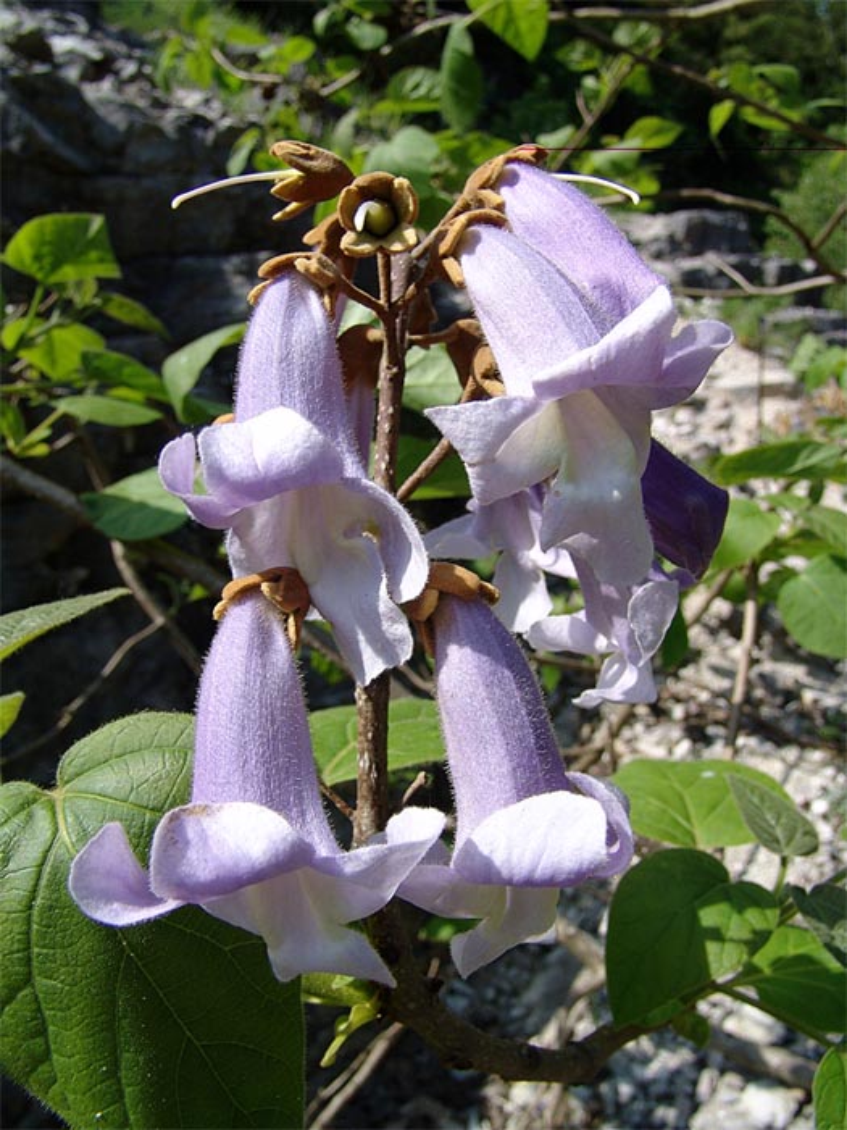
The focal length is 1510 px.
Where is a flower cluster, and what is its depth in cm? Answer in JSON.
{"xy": [388, 577], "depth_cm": 19.0}
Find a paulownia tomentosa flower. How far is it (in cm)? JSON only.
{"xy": [305, 481], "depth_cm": 17.6}
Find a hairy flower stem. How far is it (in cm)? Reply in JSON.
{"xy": [388, 480], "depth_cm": 21.0}
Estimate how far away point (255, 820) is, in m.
0.170
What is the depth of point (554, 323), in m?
0.186
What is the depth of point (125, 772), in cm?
20.0
